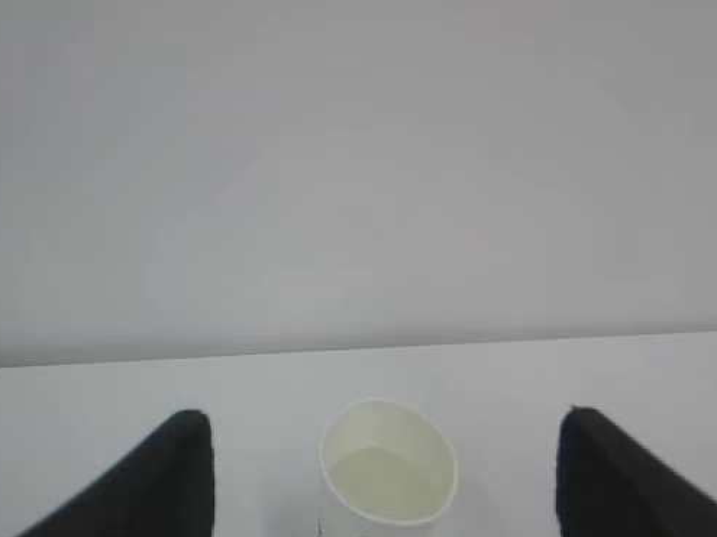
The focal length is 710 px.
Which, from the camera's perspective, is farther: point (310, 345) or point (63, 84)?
point (310, 345)

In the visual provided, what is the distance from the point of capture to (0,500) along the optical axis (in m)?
0.486

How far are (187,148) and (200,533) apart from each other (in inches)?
18.03

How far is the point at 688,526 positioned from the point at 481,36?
490 millimetres

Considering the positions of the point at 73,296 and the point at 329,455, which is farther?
the point at 73,296

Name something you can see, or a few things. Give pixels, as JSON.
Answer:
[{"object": "cup", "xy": [388, 508]}]

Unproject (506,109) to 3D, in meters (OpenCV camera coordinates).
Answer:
(0.118, -0.127, 0.566)

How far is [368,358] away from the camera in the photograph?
65.7 cm

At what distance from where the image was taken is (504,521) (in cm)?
51.6

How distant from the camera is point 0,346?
24.14 inches

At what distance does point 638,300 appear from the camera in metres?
0.737

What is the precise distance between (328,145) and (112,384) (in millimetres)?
265

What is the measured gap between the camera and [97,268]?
58.5cm

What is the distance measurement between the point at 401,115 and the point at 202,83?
151mm

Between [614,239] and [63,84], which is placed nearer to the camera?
[63,84]

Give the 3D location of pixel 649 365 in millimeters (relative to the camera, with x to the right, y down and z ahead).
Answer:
(286, 95, 697)

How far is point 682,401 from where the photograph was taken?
0.655m

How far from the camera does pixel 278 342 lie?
2.206 feet
